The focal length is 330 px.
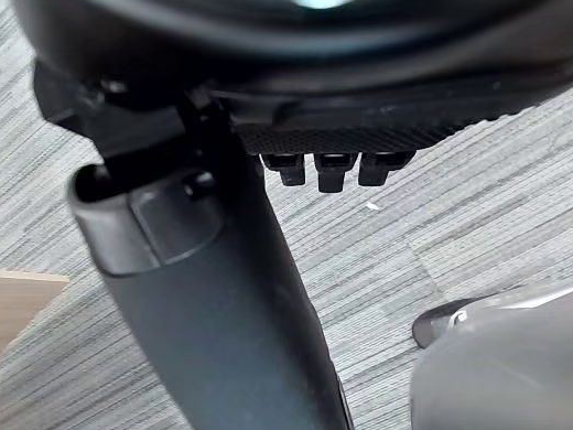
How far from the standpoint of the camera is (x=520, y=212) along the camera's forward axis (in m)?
0.534

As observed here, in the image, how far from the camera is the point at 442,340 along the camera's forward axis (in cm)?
18.3

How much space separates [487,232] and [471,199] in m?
0.059

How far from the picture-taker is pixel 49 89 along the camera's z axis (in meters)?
0.052

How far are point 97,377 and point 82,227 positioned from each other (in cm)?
83.8

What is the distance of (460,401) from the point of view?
0.121 meters

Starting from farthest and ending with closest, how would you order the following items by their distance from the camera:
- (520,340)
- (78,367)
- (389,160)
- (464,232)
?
1. (78,367)
2. (464,232)
3. (520,340)
4. (389,160)

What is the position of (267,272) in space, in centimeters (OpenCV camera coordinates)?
(-0.4, 1.2, 6.7)

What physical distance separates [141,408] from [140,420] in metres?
0.024

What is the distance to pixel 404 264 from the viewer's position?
1.873 feet

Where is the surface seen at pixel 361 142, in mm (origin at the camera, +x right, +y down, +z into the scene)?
(15, -14, 68)

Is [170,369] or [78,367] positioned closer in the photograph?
[170,369]

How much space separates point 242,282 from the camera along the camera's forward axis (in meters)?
0.063

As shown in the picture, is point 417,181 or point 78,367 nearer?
point 417,181

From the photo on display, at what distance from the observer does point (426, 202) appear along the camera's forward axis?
57.9cm

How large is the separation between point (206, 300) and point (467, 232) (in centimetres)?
58.1

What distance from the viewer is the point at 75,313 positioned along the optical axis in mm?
760

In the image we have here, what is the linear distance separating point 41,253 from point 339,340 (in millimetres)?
769

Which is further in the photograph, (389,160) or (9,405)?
(9,405)

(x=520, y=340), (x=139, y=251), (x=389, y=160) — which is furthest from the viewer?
(x=520, y=340)

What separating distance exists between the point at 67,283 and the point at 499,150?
2.906 ft

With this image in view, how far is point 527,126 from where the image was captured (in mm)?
556

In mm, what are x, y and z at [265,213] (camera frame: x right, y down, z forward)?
(-4, 0, 69)
